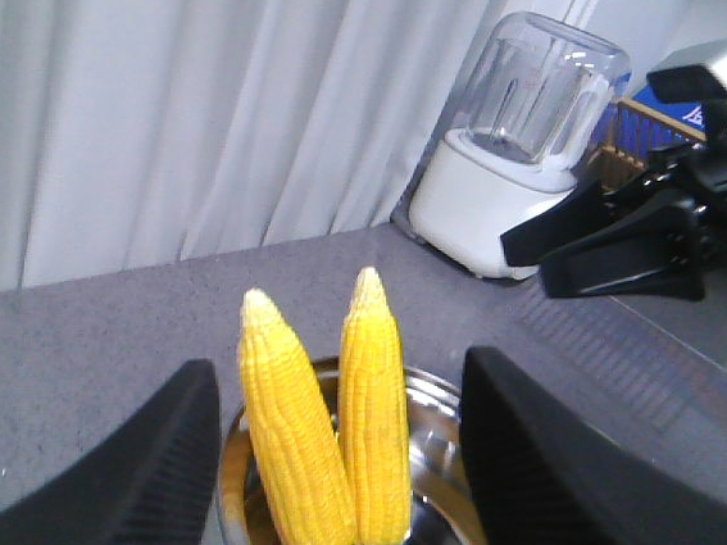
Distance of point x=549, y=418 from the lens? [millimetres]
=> 93mm.
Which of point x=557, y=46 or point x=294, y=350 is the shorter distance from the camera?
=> Point x=294, y=350.
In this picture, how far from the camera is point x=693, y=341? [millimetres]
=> 1041mm.
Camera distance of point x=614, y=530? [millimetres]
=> 67mm.
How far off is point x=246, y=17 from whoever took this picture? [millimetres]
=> 621mm.
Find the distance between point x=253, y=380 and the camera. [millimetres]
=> 356mm.
